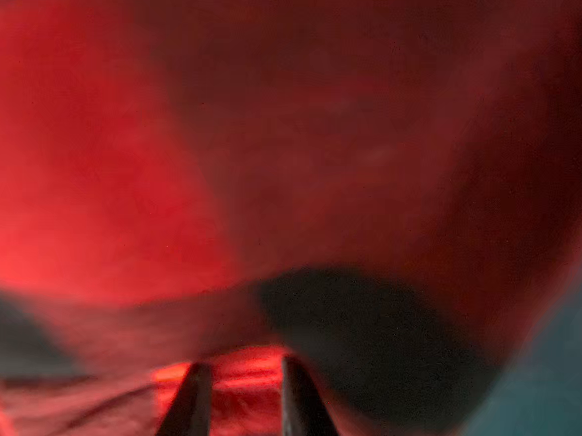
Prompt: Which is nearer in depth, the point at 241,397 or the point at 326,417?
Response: the point at 326,417

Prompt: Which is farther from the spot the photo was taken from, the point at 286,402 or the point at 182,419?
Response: the point at 286,402

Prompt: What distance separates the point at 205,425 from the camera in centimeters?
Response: roughly 7.2 cm

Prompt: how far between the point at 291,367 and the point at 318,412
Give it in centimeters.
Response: roughly 1.6 cm

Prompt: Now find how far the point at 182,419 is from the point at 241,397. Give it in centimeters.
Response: roughly 5.6 cm

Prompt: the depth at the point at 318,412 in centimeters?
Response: roughly 8.0 cm

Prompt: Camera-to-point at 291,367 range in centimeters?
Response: roughly 9.4 cm

